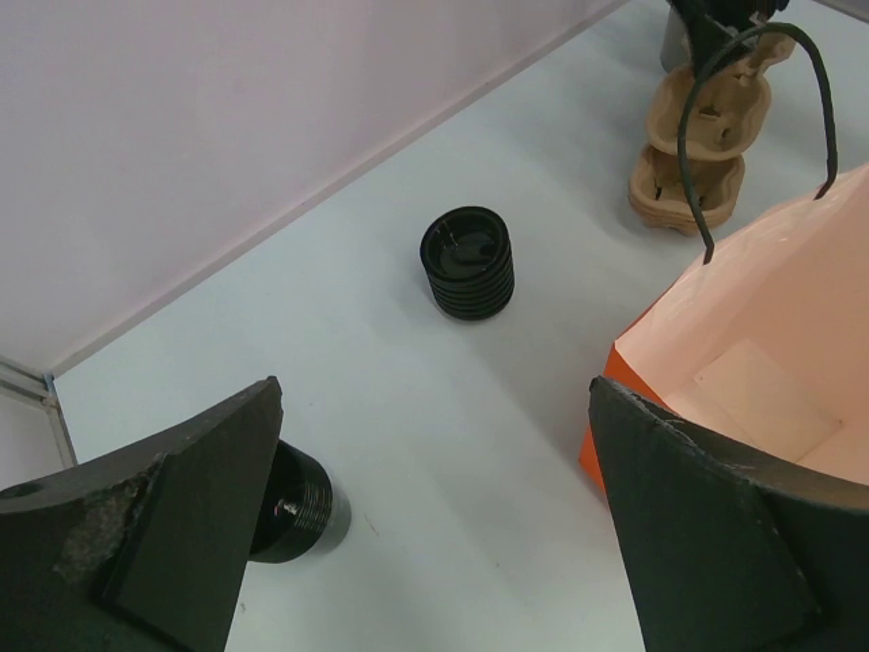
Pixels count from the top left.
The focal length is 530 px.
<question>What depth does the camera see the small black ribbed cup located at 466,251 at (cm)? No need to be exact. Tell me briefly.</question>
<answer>About 54 cm from the camera.</answer>
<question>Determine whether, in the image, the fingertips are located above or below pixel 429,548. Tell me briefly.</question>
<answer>In the image, the fingertips are above pixel 429,548.</answer>
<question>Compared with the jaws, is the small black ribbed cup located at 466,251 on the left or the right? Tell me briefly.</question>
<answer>Easy: right.</answer>
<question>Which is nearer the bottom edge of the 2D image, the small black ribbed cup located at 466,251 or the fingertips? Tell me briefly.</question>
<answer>The fingertips are closer to the bottom edge than the small black ribbed cup located at 466,251.</answer>
